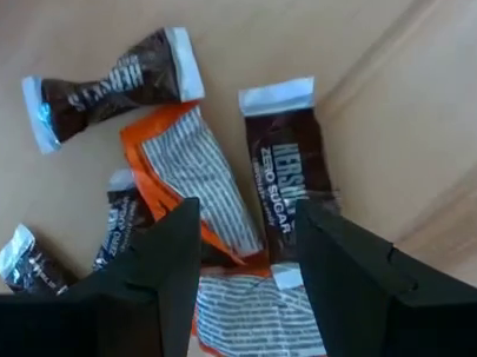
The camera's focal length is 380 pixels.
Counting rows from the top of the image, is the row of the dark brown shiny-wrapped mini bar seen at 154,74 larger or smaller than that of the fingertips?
The row number is smaller for the dark brown shiny-wrapped mini bar seen at 154,74.

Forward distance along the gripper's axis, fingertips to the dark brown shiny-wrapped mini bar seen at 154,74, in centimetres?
Estimated 5.2 cm.

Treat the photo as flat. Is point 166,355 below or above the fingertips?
Point 166,355 appears below the fingertips in the photo.

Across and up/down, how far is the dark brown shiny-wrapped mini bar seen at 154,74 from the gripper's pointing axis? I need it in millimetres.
Move 33 mm to the left and 32 mm up.

